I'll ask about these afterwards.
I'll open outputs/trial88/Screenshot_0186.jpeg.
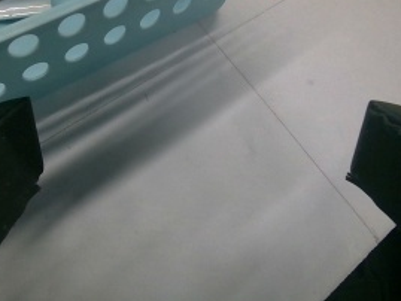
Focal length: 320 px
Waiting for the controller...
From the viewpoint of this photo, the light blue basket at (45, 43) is 9 centimetres away.
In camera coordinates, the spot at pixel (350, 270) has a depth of 13 centimetres.
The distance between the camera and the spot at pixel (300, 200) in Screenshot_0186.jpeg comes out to 13 centimetres.
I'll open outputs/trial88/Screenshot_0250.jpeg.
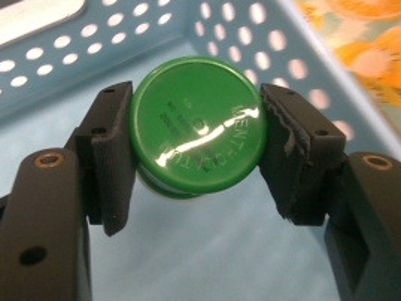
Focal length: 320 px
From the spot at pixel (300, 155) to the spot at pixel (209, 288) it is 12 centimetres.
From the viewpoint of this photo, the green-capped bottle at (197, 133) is 8 centimetres away.
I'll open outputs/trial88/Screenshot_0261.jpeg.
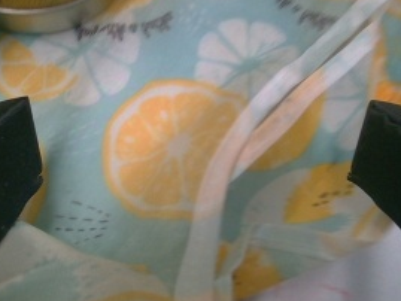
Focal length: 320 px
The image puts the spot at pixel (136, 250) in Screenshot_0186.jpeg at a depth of 11 centimetres.
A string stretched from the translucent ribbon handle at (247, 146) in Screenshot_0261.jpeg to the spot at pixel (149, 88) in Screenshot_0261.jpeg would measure 4 centimetres.
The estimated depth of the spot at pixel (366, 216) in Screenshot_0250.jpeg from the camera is 6 centimetres.
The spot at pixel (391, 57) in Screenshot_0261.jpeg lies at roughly 13 centimetres from the camera.
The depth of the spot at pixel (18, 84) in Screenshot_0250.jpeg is 17 centimetres.
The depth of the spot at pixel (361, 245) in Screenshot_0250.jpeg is 7 centimetres.
